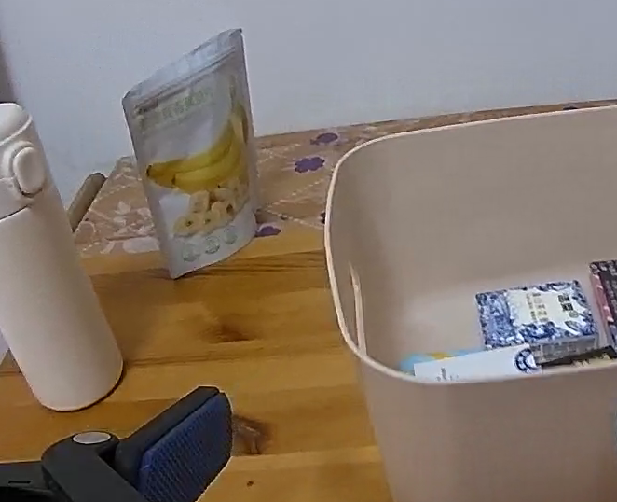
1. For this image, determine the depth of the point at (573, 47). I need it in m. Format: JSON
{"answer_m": 0.65}
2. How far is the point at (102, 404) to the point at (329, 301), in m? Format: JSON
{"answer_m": 0.17}
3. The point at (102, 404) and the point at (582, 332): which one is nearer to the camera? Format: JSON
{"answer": "point at (582, 332)"}
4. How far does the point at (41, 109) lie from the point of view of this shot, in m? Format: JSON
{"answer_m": 0.72}
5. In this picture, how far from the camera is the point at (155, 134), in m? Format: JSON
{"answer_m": 0.46}
